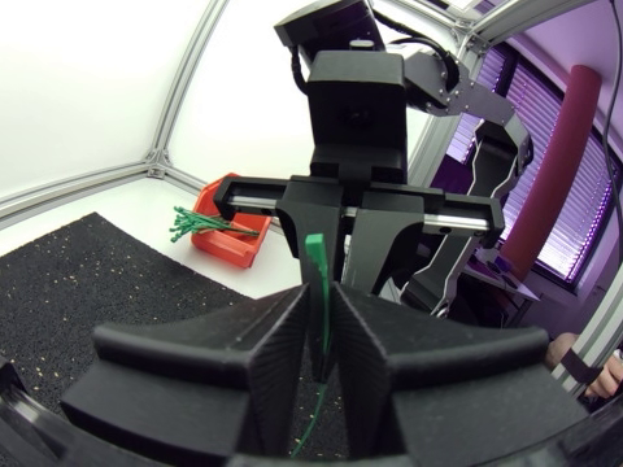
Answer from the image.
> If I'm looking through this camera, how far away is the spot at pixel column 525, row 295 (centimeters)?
Depth: 145.4 centimeters.
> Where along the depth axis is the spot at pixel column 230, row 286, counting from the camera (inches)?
It's about 20.2 inches away.
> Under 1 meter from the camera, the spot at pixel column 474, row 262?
No
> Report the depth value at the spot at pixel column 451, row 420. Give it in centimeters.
3.1 centimeters from the camera.
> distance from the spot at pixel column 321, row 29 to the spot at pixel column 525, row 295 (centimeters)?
Approximately 193.2 centimeters.
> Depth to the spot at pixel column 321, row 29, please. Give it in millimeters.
That's 140 millimeters.
